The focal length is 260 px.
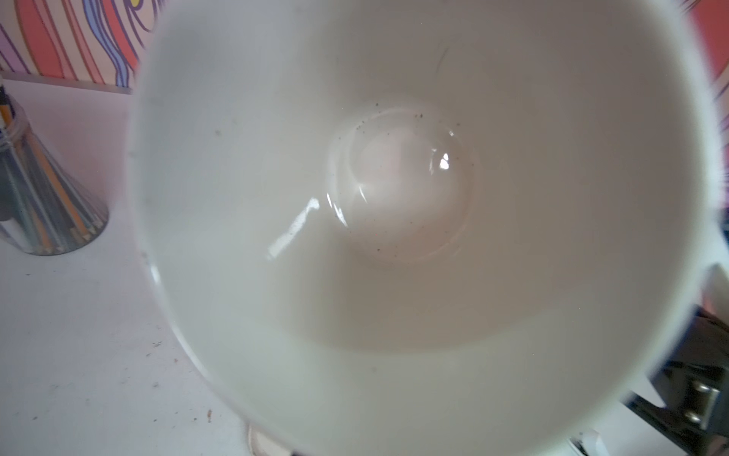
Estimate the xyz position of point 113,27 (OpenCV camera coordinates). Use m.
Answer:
(-0.391, -0.282, 0.393)

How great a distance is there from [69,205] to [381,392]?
15.35 inches

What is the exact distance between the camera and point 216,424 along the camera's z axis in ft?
0.880

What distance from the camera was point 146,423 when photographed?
25.3 cm

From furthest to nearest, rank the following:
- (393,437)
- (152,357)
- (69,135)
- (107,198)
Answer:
1. (69,135)
2. (107,198)
3. (152,357)
4. (393,437)

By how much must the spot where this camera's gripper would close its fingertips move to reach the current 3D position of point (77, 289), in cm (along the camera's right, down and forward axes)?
(-32.5, 1.9, 19.3)

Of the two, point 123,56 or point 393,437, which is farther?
point 123,56

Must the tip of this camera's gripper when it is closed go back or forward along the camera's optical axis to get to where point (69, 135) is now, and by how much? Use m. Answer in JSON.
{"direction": "forward", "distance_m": 0.274}

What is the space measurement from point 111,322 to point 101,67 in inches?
16.05

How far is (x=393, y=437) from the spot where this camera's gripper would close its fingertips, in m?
0.036

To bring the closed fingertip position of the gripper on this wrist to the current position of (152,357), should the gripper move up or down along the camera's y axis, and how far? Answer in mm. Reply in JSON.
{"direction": "down", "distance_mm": 85}

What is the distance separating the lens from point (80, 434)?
0.237 meters

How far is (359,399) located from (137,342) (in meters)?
0.332

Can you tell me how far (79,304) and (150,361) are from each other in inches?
3.91

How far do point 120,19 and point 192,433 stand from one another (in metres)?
0.544

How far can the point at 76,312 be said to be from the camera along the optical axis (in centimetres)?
27.7

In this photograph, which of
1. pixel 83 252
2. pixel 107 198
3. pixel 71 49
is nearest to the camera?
pixel 83 252

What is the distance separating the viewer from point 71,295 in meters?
0.282

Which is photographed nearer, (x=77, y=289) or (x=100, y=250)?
(x=77, y=289)

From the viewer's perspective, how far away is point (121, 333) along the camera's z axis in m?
0.280

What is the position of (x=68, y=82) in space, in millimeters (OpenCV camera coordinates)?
(-490, -217, 419)

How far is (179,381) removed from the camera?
0.275 m

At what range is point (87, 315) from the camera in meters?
0.278

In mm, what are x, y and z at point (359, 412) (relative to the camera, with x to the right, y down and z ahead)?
(-2, 49, 71)

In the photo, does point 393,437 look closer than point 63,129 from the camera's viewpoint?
Yes

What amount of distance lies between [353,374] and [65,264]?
405mm

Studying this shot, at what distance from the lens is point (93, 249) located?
0.310 m
